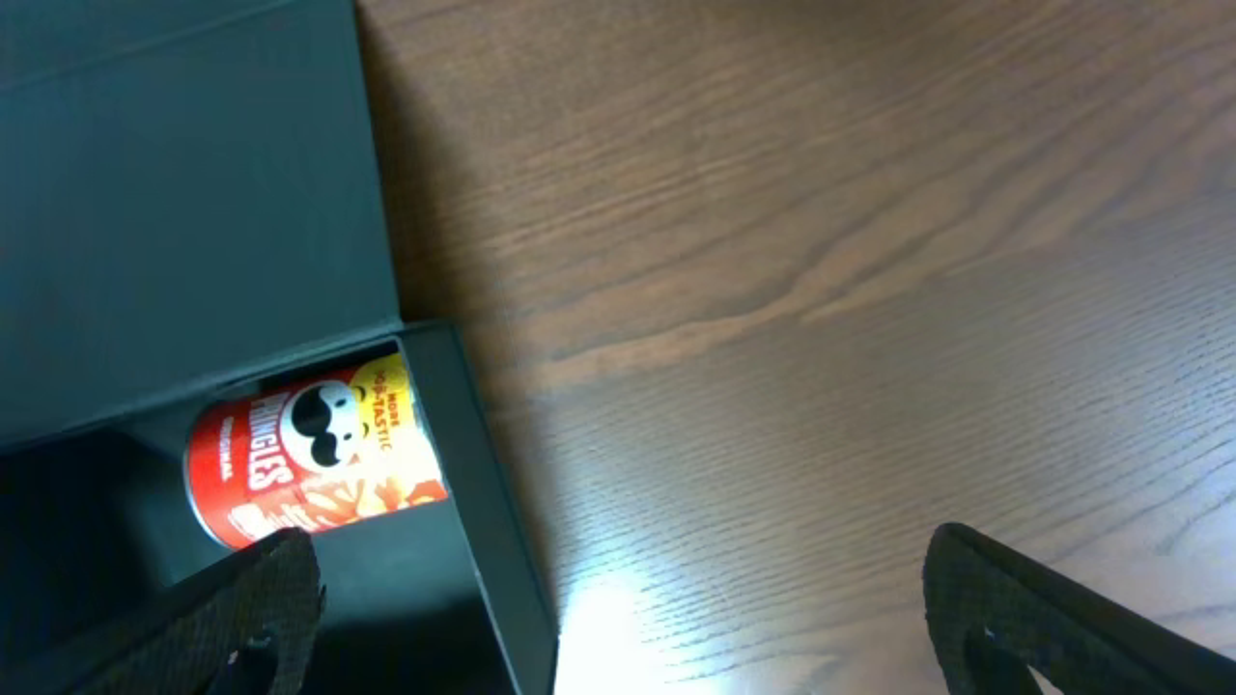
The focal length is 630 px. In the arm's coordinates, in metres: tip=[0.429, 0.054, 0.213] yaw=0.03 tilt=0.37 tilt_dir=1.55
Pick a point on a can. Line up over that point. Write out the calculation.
Can: pixel (311, 456)
Going straight down, the gripper lands at: (607, 388)
Offset right in the picture ≈ -0.118 m
Offset up in the picture ≈ -0.018 m
Picture right, in the arm's axes = (cos(yaw), sin(yaw)) = (cos(0.03), sin(0.03)) = (1.000, 0.030)
Picture up, in the arm's axes = (-sin(yaw), cos(yaw)) = (-0.030, 1.000)
Move = offset right × picture right + offset up × picture up = -0.118 × (1.000, 0.030) + (-0.018) × (-0.030, 1.000) = (-0.117, -0.022) m
Goal = tip + move = (0.429, 0.054) + (-0.117, -0.022) = (0.312, 0.032) m
Distance to move = √((-0.117)² + (-0.022)²) = 0.119 m
Lined up already (within 0.02 m)? 0.119 ≥ 0.02, so no
